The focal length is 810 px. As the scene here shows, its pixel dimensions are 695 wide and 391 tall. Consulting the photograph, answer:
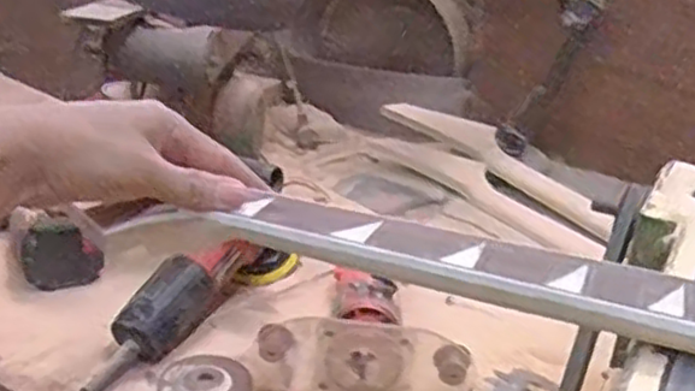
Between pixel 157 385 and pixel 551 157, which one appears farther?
pixel 551 157

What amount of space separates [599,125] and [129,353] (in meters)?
0.762

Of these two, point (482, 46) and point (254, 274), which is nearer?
point (254, 274)

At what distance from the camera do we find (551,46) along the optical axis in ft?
3.903

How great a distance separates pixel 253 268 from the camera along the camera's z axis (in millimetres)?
925

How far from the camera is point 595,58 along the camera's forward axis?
1157 millimetres

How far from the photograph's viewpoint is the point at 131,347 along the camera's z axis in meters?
0.767

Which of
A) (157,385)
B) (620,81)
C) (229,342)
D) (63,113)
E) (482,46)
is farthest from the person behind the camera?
(482,46)

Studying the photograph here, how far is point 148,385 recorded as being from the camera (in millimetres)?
752

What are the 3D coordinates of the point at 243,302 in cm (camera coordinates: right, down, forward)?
(-11.5, 12.0, 88.7)

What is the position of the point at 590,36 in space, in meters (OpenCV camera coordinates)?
(0.335, -0.216, 1.149)

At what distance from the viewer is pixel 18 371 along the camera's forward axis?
76.1 cm

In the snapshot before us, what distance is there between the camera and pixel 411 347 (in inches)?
29.17

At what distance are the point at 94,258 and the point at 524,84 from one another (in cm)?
69.8

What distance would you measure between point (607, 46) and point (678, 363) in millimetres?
837

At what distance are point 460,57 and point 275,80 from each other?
313 millimetres

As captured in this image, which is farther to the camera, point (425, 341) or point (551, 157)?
point (551, 157)

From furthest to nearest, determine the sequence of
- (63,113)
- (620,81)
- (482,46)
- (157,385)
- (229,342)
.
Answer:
(482,46) → (620,81) → (229,342) → (157,385) → (63,113)

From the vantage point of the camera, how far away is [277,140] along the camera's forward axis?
1.337 metres

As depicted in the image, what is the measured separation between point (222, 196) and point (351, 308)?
12.85 inches

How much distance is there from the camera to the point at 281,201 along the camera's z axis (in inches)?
18.93

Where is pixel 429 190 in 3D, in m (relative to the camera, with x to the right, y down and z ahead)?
(0.116, -0.005, 1.152)

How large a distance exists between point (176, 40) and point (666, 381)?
703 millimetres
